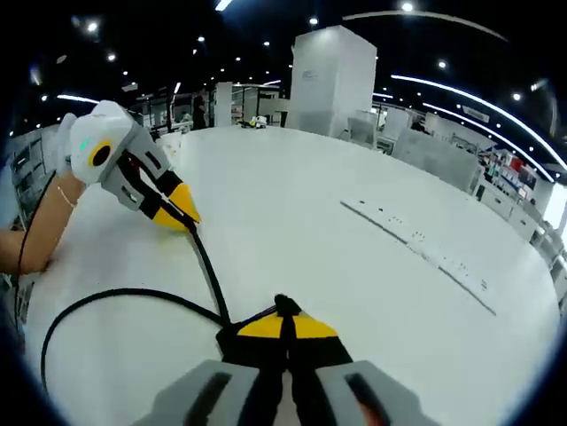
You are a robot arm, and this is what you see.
Q1. Is the point at (x=215, y=173) or the point at (x=361, y=98) the nearer one? Use a full sentence.
A1. In the comparison between the point at (x=215, y=173) and the point at (x=361, y=98), the closer to the camera is the point at (x=215, y=173).

Q2. How far does the camera sit from the point at (x=138, y=258)? Use a full sentence.
A2. The point at (x=138, y=258) sits 6.2 inches from the camera.

Q3. From the camera's viewpoint, is the point at (x=269, y=109) closer in than the point at (x=383, y=205)? Return a boolean.
A3. false

Q4. Give me the range from the camera to the point at (x=426, y=224). Use a full sentence.
A4. The camera depth at the point at (x=426, y=224) is 9.4 inches.

Q5. Judging from the image, how far is the point at (x=361, y=98) from the point at (x=426, y=224)? Use a full sentence.
A5. The real-world distance between the point at (x=361, y=98) and the point at (x=426, y=224) is approximately 122.3 inches.

Q6. Guess how far the point at (x=172, y=304) is from the lens. Use a full sentence.
A6. Along the camera's viewing axis, the point at (x=172, y=304) is 4.8 inches out.

Q7. Can you measure the point at (x=269, y=109) to the point at (x=383, y=205)? Use a full sentence.
A7. The real-world distance between the point at (x=269, y=109) and the point at (x=383, y=205) is approximately 336.0 inches.

Q8. Give the 3D distance separating the point at (x=138, y=258) and the point at (x=172, y=304). Use a full sentence.
A8. The vector from the point at (x=138, y=258) to the point at (x=172, y=304) has a length of 3.3 inches.

